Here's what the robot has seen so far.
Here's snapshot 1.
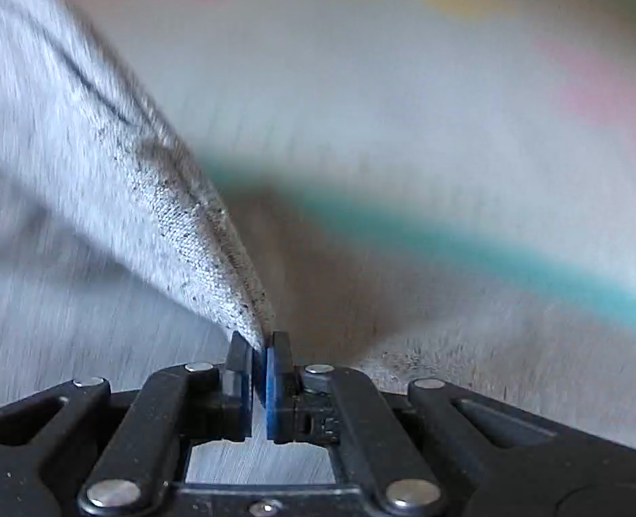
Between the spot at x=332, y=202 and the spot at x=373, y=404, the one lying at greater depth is the spot at x=332, y=202.
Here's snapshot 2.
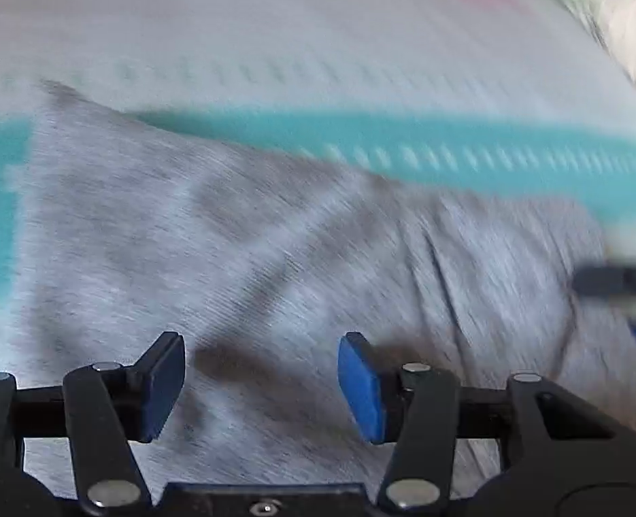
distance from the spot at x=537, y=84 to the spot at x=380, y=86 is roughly 195 mm
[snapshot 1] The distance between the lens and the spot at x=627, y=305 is 324 mm.
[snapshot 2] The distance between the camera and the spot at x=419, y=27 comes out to 427 mm.
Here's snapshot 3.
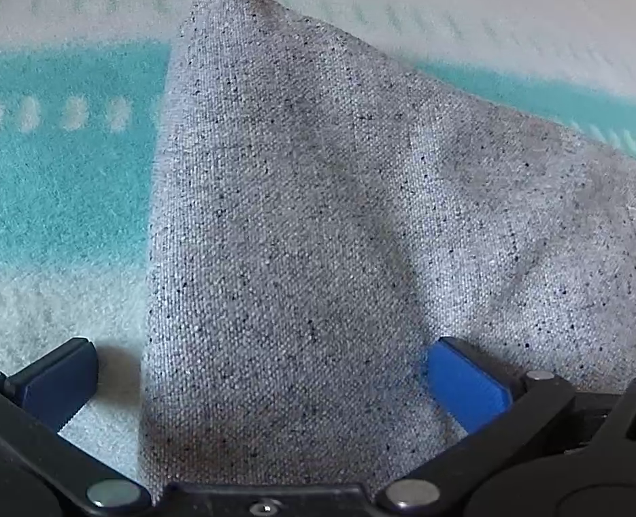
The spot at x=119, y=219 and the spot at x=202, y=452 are 84 mm apart.
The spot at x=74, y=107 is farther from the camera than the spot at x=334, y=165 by 23 mm.
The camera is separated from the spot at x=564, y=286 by 158 mm.
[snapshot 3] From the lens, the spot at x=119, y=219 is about 160 mm away.
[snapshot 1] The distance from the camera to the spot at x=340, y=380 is 106 mm.
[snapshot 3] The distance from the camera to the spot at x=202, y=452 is 118 mm.
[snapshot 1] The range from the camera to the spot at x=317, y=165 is 291 mm.
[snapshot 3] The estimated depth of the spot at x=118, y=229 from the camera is 158 mm.
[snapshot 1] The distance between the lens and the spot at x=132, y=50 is 295 mm.
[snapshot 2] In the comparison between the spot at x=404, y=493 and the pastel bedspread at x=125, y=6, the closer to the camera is the spot at x=404, y=493.
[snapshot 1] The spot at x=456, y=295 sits 275 mm from the camera.
